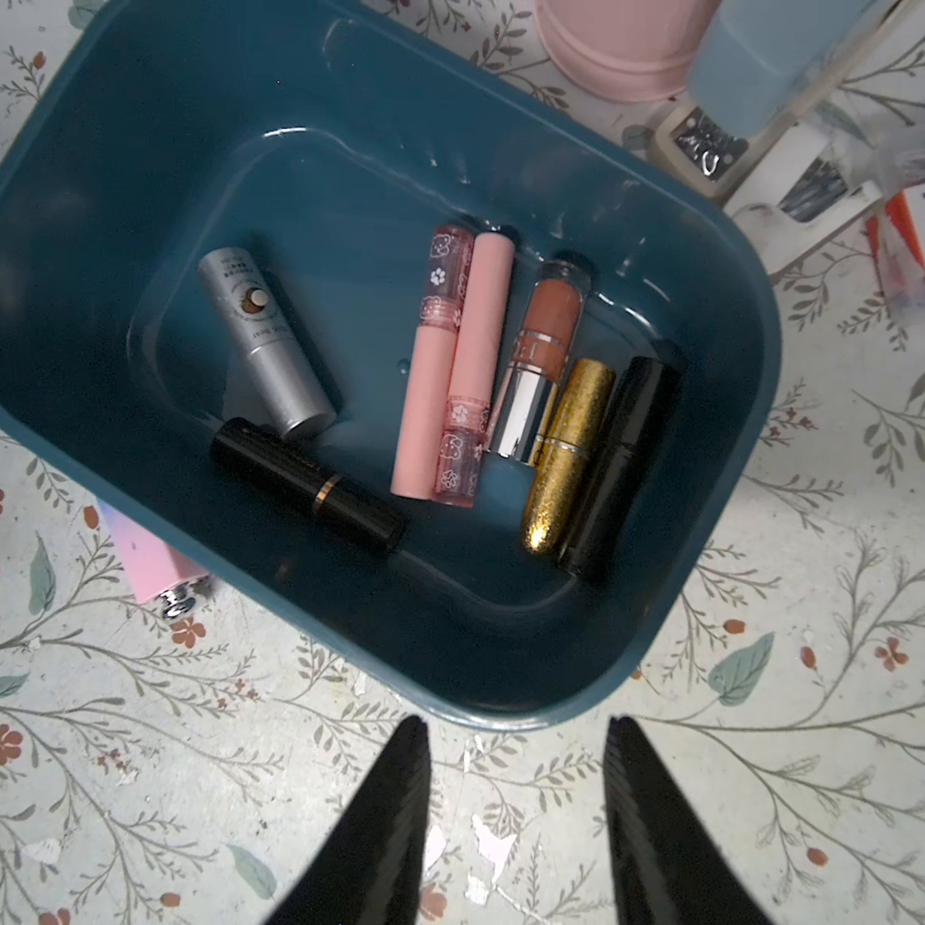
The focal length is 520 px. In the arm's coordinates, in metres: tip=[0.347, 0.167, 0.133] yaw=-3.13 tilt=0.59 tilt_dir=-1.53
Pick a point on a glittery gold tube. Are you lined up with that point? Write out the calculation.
Glittery gold tube: pixel (567, 457)
Spot straight below the gripper: (533, 632)
Gap right in the picture: about 0.013 m
Gap up in the picture: about 0.063 m
Picture right, in the arm's axes = (cos(yaw), sin(yaw)) = (cos(-3.13), sin(-3.13)) = (-1.000, -0.012)
Picture up, in the arm's axes = (-sin(yaw), cos(yaw)) = (0.012, -1.000)
Move = gap right * picture right + gap up * picture up = 0.013 * (-1.000, -0.012) + 0.063 * (0.012, -1.000) = (-0.012, -0.063) m
Goal = tip + move = (0.347, 0.167) + (-0.012, -0.063) = (0.335, 0.104) m
Distance to move = sqrt((-0.012)^2 + (-0.063)^2) = 0.064 m
Lined up (within 0.02 m)? 0.064 >= 0.02, so no
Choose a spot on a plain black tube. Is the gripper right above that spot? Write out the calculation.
Plain black tube: pixel (620, 465)
Spot straight below the gripper: (533, 632)
Gap right in the picture: about 0.033 m
Gap up in the picture: about 0.060 m
Picture right, in the arm's axes = (cos(yaw), sin(yaw)) = (cos(-3.13), sin(-3.13)) = (-1.000, -0.012)
Picture up, in the arm's axes = (-sin(yaw), cos(yaw)) = (0.012, -1.000)
Move = gap right * picture right + gap up * picture up = 0.033 * (-1.000, -0.012) + 0.060 * (0.012, -1.000) = (-0.032, -0.060) m
Goal = tip + move = (0.347, 0.167) + (-0.032, -0.060) = (0.315, 0.107) m
Distance to move = sqrt((-0.032)^2 + (-0.060)^2) = 0.068 m
Lined up (within 0.02 m)? 0.068 >= 0.02, so no
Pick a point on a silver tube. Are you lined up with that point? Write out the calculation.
Silver tube: pixel (264, 345)
Spot straight below the gripper: (533, 632)
Gap right in the picture: about -0.106 m
Gap up in the picture: about 0.102 m
Picture right, in the arm's axes = (cos(yaw), sin(yaw)) = (cos(-3.13), sin(-3.13)) = (-1.000, -0.012)
Picture up, in the arm's axes = (-sin(yaw), cos(yaw)) = (0.012, -1.000)
Move = gap right * picture right + gap up * picture up = -0.106 * (-1.000, -0.012) + 0.102 * (0.012, -1.000) = (0.107, -0.101) m
Goal = tip + move = (0.347, 0.167) + (0.107, -0.101) = (0.454, 0.066) m
Distance to move = sqrt(0.107^2 + (-0.101)^2) = 0.147 m
Lined up (within 0.02 m)? 0.147 >= 0.02, so no
